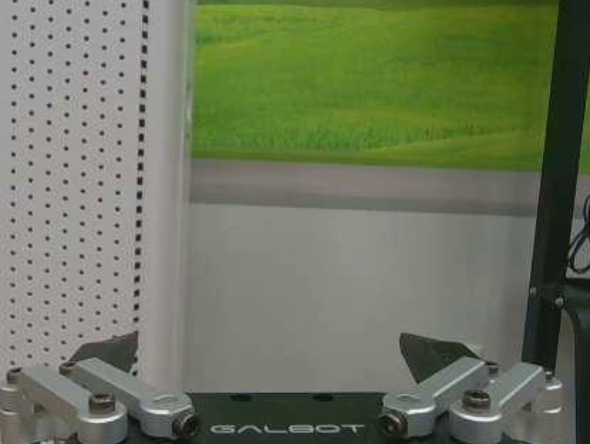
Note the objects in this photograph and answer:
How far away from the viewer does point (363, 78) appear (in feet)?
3.448

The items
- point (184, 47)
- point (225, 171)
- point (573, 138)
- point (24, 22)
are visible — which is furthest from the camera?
point (225, 171)

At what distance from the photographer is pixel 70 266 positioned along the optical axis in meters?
0.525

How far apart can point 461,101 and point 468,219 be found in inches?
8.79

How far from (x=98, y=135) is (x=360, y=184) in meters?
0.641

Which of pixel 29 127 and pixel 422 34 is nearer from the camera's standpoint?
pixel 29 127

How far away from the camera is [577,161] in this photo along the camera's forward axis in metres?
0.958

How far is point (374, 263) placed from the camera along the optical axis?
1.098 m

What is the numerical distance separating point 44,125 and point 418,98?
73.9 centimetres

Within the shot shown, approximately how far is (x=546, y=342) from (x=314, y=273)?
0.415 m

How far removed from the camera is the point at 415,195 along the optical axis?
3.568ft

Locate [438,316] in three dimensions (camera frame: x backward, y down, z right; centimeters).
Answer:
(-112.2, 18.4, 27.7)

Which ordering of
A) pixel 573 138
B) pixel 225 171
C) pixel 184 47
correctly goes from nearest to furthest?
pixel 184 47, pixel 573 138, pixel 225 171

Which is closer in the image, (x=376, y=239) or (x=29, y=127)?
(x=29, y=127)

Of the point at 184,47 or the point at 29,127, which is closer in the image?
the point at 29,127

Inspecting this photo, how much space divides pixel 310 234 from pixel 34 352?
62.8 centimetres

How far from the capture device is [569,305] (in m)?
0.907

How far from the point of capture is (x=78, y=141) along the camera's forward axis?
1.679 feet

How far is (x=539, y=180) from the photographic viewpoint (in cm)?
110.5

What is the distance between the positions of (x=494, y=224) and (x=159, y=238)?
2.481 ft

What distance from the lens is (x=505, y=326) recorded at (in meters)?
1.136

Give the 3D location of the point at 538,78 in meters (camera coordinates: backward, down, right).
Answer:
(-1.079, -0.267, 0.449)

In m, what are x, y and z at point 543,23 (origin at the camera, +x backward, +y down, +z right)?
(-1.067, -0.366, 0.455)
